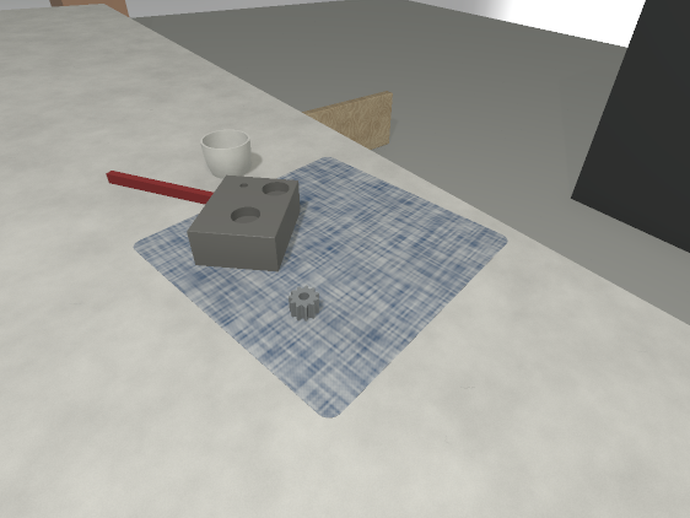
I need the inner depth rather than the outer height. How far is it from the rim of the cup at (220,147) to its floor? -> 1.5 inches
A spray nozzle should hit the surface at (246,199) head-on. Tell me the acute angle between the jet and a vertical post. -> 0°
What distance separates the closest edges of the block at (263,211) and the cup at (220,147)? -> 2.2 inches
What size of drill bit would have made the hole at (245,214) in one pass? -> 1.1 inches
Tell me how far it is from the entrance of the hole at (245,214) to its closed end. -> 0.4 inches
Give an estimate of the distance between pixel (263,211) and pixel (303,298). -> 3.8 inches
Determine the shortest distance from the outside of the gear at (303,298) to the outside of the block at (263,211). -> 1.7 inches
